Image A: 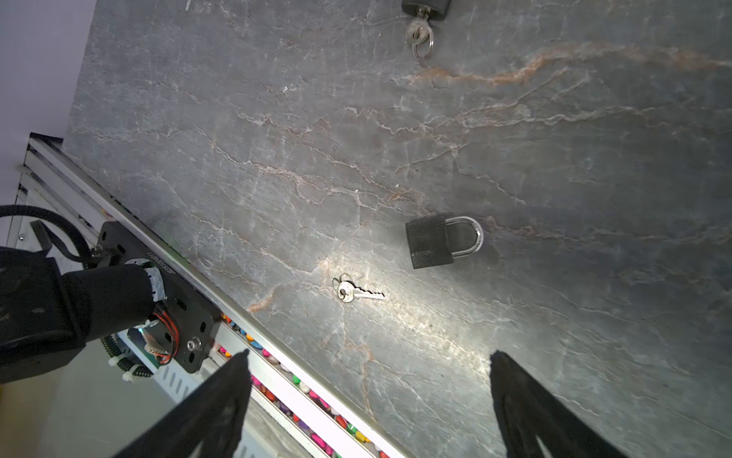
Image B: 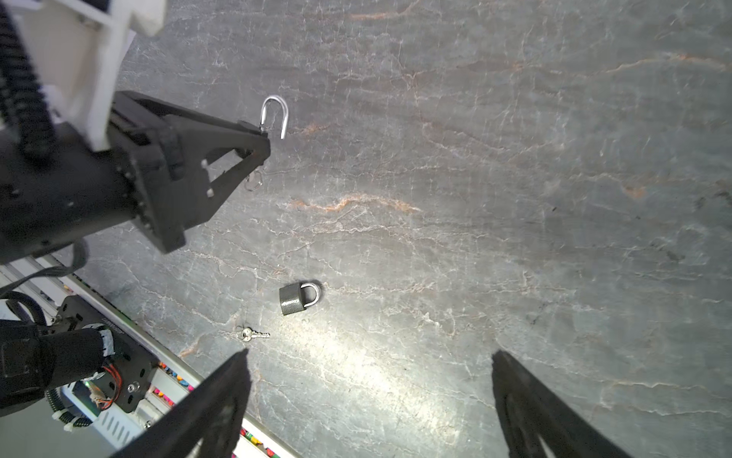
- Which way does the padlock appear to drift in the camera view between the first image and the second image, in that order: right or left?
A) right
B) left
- B
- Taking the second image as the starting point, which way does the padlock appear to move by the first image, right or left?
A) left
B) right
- B
